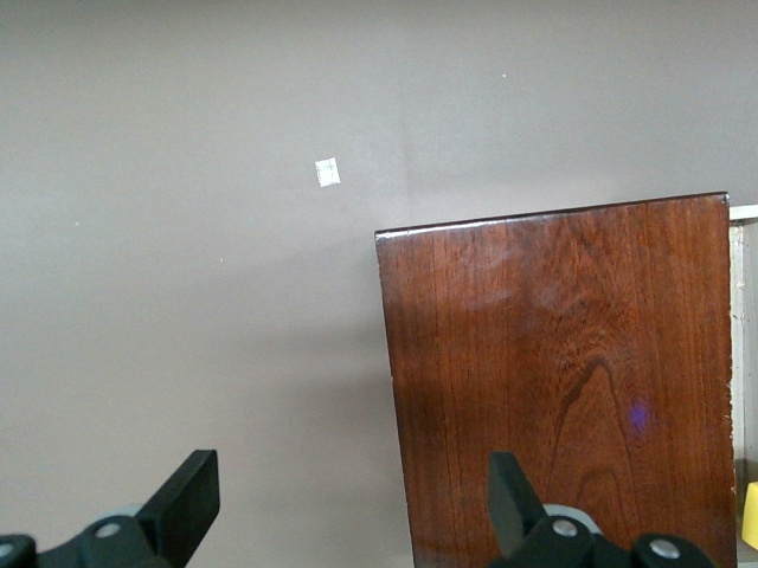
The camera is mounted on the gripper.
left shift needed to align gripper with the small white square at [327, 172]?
Yep
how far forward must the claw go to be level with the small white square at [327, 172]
388 mm more.
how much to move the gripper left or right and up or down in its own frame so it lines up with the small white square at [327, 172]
Go 55 mm to the left and 166 mm up.
